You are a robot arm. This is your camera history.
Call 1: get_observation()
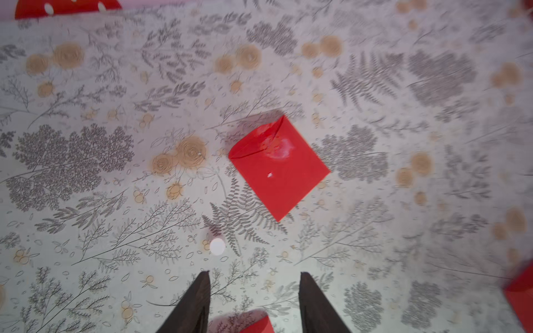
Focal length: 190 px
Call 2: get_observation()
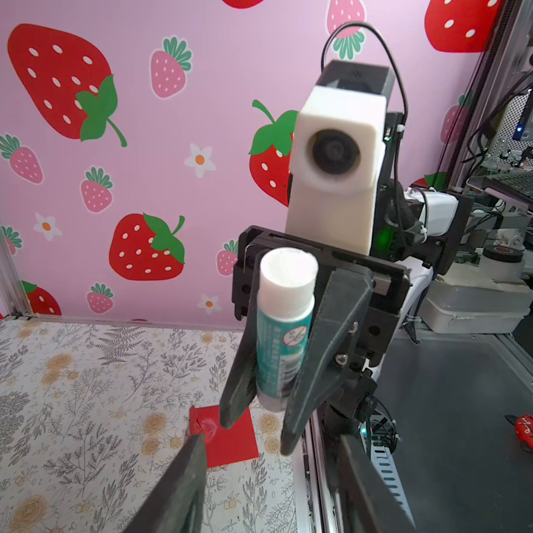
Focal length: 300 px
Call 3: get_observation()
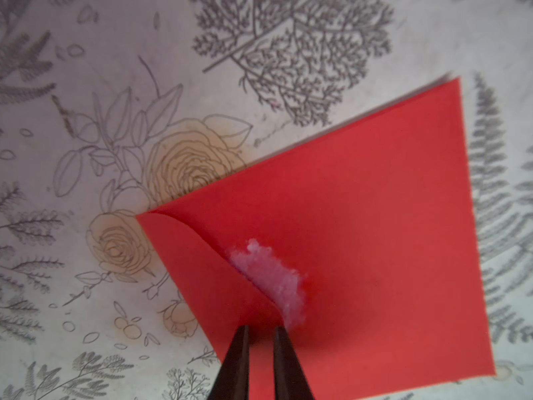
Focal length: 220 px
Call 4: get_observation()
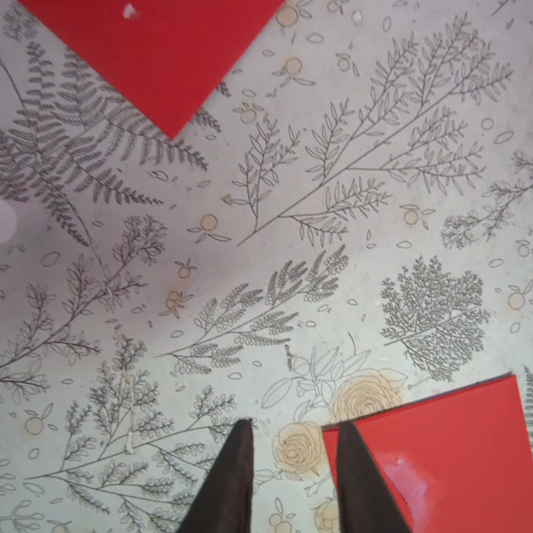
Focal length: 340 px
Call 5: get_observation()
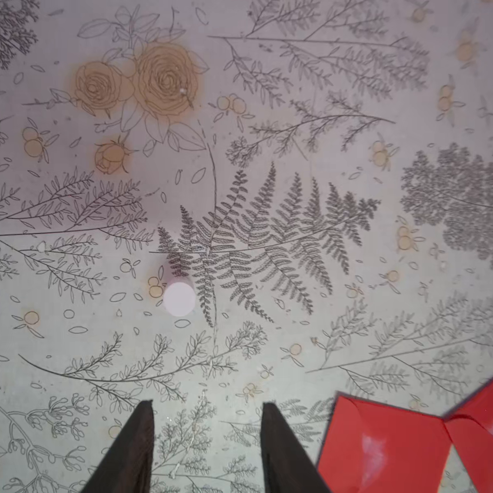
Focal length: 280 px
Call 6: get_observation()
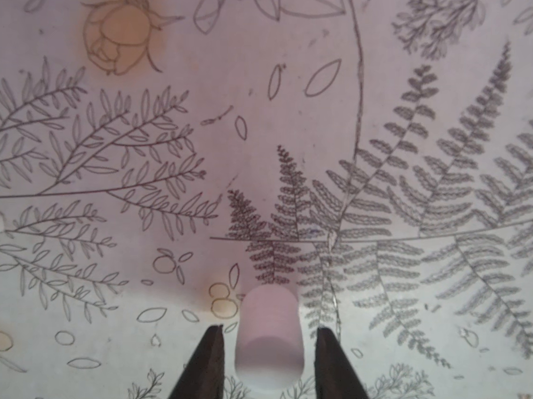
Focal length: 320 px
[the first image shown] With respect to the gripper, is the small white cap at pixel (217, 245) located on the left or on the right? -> left
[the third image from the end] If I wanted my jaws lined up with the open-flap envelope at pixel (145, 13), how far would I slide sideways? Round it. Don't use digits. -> left eight centimetres
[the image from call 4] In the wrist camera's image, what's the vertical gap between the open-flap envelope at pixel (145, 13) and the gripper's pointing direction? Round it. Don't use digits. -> up eleven centimetres
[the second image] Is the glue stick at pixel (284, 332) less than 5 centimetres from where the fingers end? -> yes
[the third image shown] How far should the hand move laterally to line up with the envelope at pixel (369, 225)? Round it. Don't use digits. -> right four centimetres
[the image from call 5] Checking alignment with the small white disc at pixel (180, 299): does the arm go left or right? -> left
